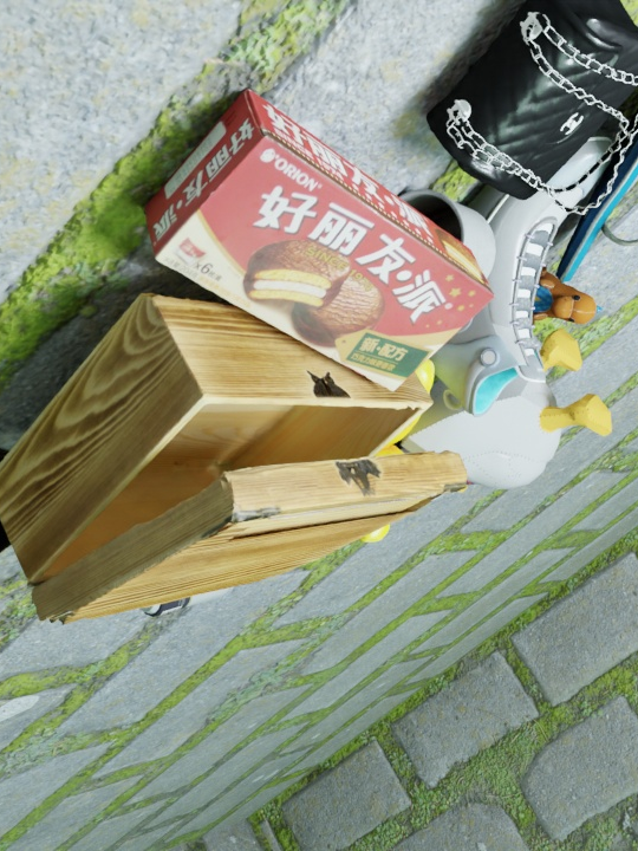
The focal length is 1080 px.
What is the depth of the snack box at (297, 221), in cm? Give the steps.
Endpoints: (184, 161), (441, 347)
Physical size ~ 22.3 cm
Size in the image = sqrt((441 - 184)**2 + (347 - 161)**2) = 317 px
Distance = focal length * physical size / size in the image = 1080 * 22.3 / 317 = 76.0 cm
